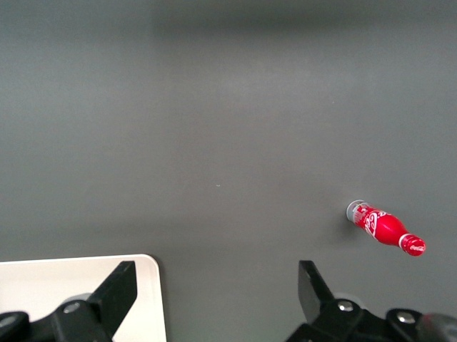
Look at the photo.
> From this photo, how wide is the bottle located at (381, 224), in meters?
around 0.053 meters
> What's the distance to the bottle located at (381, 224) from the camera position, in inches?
around 18.1 inches
